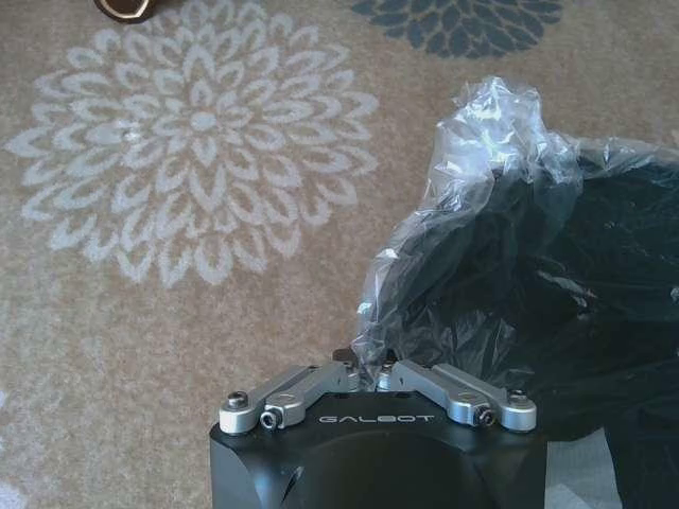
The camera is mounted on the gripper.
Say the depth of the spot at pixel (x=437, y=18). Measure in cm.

The spot at pixel (x=437, y=18) sits about 63.1 centimeters away.

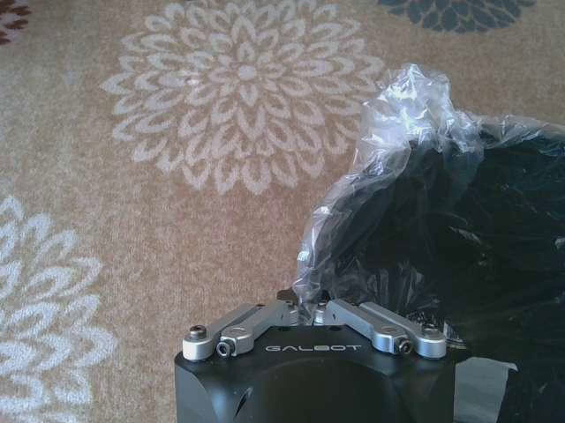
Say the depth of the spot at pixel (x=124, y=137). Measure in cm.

The spot at pixel (x=124, y=137) sits about 51.3 centimeters away.

